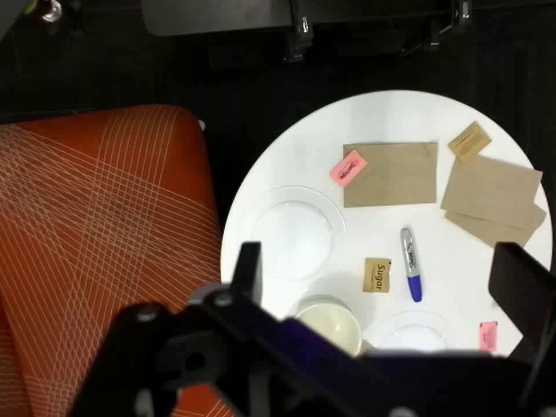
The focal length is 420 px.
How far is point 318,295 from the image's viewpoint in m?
0.750

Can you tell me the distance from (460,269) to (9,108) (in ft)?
4.391

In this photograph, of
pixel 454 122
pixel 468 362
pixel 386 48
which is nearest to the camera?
pixel 468 362

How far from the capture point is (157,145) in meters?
0.953

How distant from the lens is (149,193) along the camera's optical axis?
97.1 centimetres

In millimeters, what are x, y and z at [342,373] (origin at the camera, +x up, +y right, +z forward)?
(-32, 12, 81)

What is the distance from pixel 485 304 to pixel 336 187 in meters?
0.363

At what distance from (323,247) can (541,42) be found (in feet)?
3.820

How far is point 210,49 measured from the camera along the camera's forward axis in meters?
1.280

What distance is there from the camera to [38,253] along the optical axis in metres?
0.976

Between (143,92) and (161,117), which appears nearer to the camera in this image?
(161,117)

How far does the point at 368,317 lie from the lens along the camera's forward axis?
2.507 feet

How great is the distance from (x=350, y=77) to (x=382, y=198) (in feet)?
2.453

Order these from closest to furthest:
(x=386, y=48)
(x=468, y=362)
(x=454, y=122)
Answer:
1. (x=468, y=362)
2. (x=454, y=122)
3. (x=386, y=48)

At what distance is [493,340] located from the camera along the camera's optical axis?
0.778 metres

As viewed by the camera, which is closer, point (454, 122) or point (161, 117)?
point (454, 122)

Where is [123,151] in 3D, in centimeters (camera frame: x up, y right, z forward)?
(12.6, -33.9, 95.2)

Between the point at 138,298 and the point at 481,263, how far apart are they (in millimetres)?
750

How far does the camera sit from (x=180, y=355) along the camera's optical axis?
0.370 ft

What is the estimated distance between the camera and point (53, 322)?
100.9 cm

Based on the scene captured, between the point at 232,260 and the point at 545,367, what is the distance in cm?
66.1

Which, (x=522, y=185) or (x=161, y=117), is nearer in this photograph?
(x=522, y=185)

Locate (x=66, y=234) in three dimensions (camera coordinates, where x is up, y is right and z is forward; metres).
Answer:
(-0.058, -0.473, 0.974)
